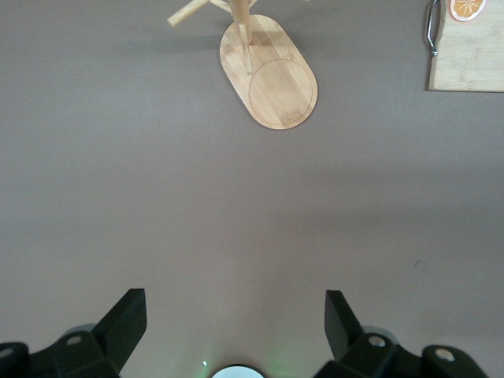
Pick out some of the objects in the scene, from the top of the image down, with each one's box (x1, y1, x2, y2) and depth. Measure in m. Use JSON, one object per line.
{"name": "wooden mug tree", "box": [168, 0, 317, 129], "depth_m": 0.564}
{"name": "wooden cutting board", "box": [429, 0, 504, 91], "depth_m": 0.549}

